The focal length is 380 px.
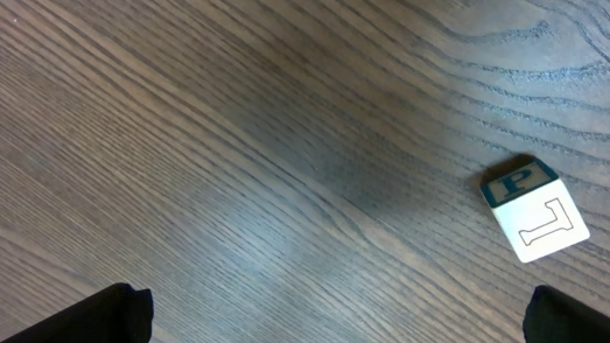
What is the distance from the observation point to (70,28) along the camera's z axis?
0.212 m

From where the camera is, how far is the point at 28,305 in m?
0.297

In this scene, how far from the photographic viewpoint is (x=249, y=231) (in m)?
0.226

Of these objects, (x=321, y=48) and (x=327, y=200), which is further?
(x=327, y=200)

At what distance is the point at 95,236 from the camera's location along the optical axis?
0.843 ft

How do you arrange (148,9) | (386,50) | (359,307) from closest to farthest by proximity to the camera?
(386,50)
(148,9)
(359,307)

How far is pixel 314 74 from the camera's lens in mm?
188

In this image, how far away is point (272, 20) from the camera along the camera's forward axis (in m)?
0.185

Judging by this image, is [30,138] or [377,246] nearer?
[377,246]

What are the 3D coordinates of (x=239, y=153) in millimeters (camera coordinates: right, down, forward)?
(-36, -10, 212)

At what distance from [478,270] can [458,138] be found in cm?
7.4

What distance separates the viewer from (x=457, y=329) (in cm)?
21.4

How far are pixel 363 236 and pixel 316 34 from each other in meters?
0.109

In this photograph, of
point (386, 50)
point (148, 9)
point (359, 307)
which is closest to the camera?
point (386, 50)

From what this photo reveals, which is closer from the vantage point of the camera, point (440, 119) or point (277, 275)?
point (440, 119)

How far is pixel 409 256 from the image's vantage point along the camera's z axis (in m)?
0.206

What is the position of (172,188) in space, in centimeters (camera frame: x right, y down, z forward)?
(-7.9, 1.0, 23.0)

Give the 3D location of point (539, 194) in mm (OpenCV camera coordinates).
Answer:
(96, 9, 150)

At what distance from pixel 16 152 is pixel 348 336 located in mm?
241

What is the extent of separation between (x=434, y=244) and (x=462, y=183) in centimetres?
3.7

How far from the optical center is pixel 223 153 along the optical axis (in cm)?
21.4

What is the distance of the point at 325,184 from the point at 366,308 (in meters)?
0.081

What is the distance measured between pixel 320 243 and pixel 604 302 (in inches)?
6.03
